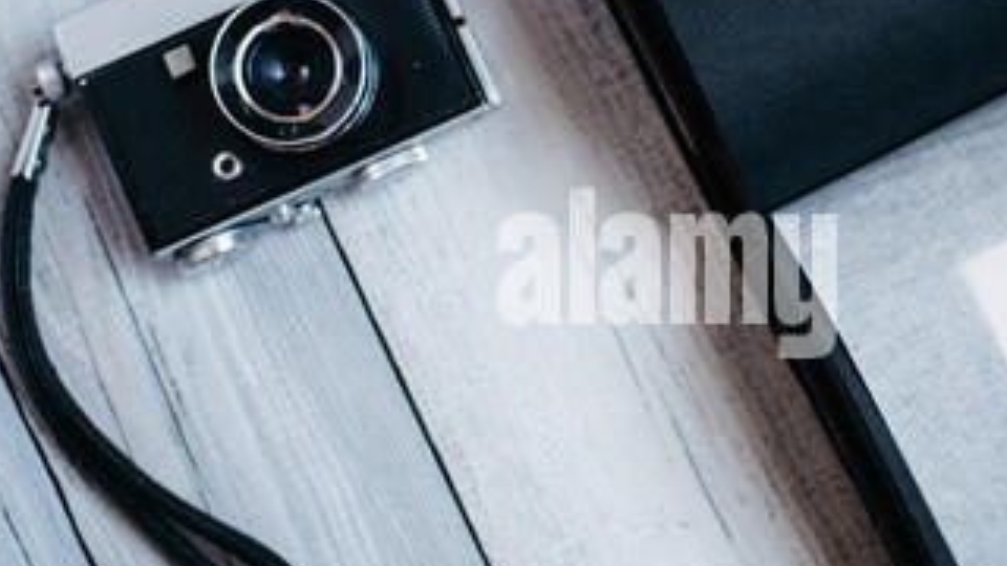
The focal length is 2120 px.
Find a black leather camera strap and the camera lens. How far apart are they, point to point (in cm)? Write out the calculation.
Black leather camera strap: pixel (108, 466), depth ≈ 62.5 cm
Camera lens: pixel (294, 70), depth ≈ 60.3 cm
Difference across the image ≈ 12.9 cm
Depth difference = 62.5 - 60.3 = 2.2 cm
Straight-line distance = √(difference across the image² + depth difference²) = √(12.9² + 2.2²) = 13.1 cm
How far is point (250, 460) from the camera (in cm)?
63.6
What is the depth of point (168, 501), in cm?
62.3
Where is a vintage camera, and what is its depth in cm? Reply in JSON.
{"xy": [275, 70], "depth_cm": 60.2}
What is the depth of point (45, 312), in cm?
63.8
